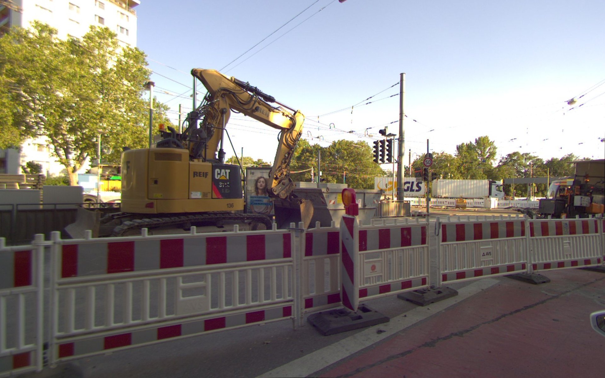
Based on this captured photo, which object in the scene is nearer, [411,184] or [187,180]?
[187,180]

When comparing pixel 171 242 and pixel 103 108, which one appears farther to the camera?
pixel 103 108

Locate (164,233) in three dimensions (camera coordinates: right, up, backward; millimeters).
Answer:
(-3012, -873, -6660)

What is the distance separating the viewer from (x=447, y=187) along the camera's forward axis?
4646 cm

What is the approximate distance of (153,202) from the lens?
6.62 metres

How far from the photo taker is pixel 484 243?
8649 mm

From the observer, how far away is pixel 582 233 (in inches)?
242

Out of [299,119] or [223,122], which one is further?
[299,119]

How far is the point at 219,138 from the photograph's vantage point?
27.7ft

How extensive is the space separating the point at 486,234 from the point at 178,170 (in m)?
6.09

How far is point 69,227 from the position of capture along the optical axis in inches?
256

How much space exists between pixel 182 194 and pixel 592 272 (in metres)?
8.31

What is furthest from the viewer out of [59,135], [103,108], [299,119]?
[59,135]

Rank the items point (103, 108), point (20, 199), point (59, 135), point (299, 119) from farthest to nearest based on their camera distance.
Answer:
1. point (59, 135)
2. point (103, 108)
3. point (299, 119)
4. point (20, 199)

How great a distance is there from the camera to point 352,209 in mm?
3515

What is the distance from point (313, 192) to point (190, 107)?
4925 mm

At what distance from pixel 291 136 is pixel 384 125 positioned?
1087 cm

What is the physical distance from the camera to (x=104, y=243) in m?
7.53

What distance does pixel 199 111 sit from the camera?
306 inches

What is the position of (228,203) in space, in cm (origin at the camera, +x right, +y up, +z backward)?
(-187, -30, -761)

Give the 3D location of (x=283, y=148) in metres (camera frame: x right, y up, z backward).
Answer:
(-0.70, 1.33, -9.95)

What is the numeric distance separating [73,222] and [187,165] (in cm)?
286

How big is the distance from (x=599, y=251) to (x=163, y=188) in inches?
360
